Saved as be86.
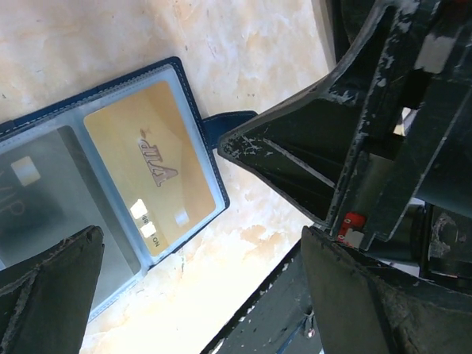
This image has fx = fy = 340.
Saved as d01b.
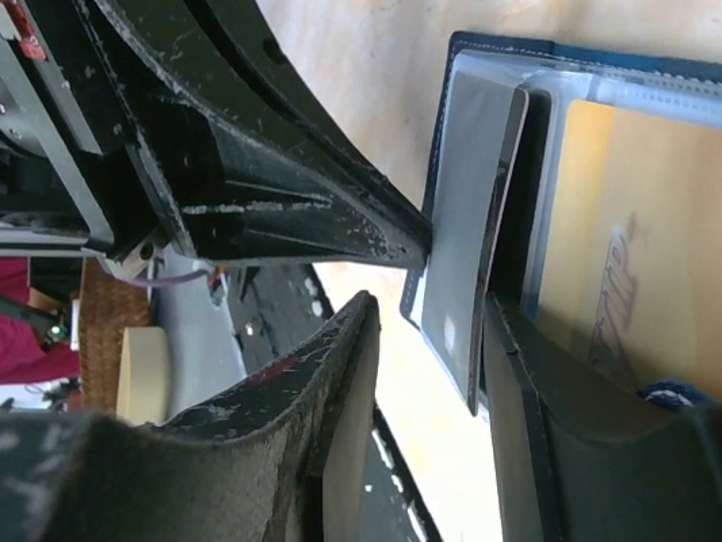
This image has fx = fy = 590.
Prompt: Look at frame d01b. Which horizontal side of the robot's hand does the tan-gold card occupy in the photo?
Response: Right.

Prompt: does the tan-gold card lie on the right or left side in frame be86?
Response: Left.

